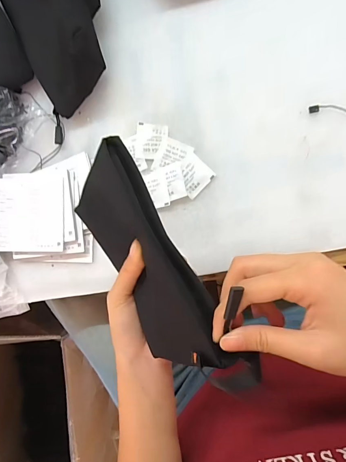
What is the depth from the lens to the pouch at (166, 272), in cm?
25.9
